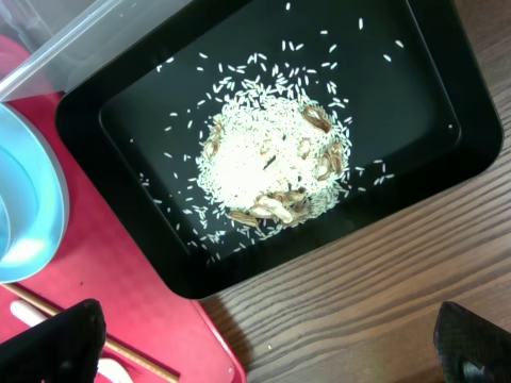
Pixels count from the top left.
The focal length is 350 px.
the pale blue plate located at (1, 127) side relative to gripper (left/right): left
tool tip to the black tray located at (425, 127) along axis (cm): 18.4
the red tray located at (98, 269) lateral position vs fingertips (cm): left by 16.7
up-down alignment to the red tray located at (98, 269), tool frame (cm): down by 13.7
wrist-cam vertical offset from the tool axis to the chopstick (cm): down by 23.3
